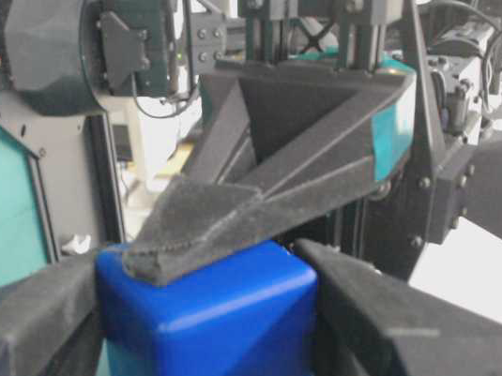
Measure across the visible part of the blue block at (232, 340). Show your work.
Actual size ≈ 4.5 cm
Edge pixels: (107, 345), (309, 338)
Size in the image = √((309 - 107)² + (345 - 338)²) = 202 px
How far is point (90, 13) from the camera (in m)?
0.51
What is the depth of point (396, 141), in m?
0.18
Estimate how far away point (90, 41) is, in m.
0.51
